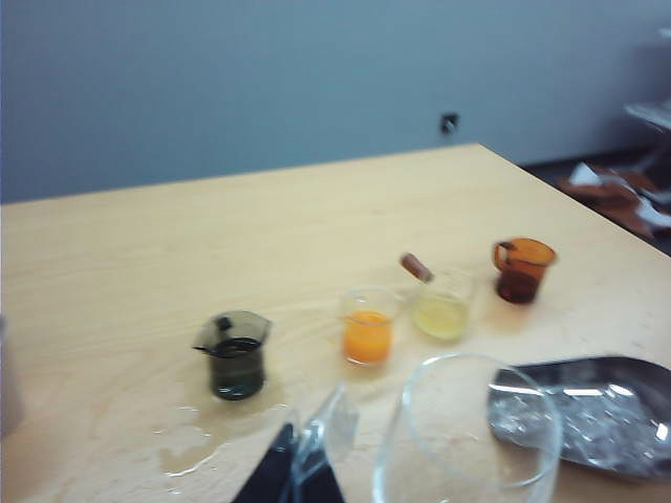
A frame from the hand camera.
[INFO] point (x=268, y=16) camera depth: 161cm
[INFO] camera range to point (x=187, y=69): 156cm
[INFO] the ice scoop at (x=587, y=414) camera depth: 40cm
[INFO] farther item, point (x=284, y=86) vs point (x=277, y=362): point (x=284, y=86)
